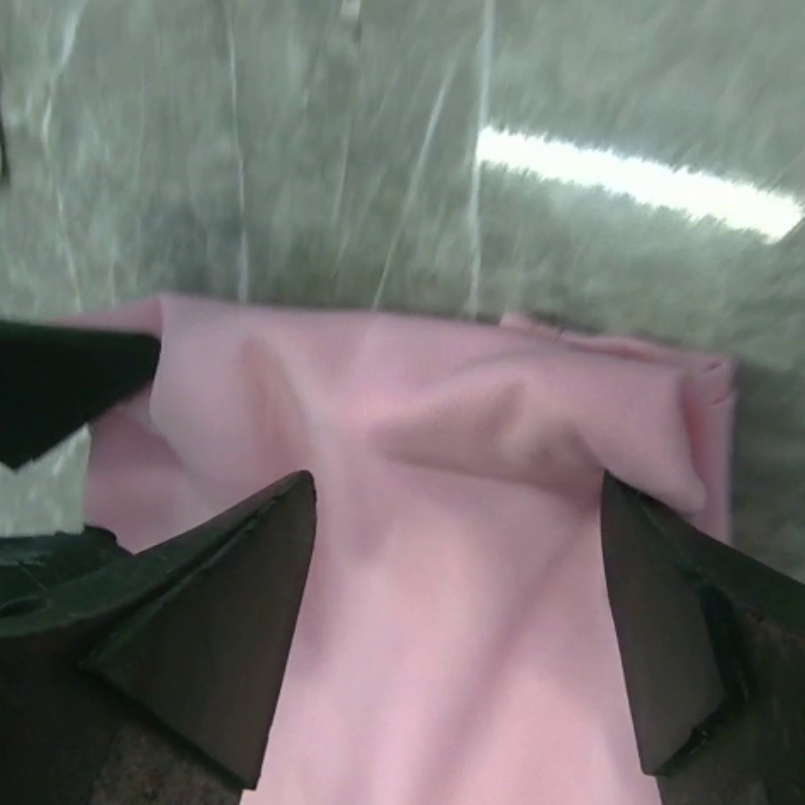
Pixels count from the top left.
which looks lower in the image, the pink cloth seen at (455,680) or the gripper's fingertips The pink cloth seen at (455,680).
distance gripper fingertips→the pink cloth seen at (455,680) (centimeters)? 7.1 centimeters.
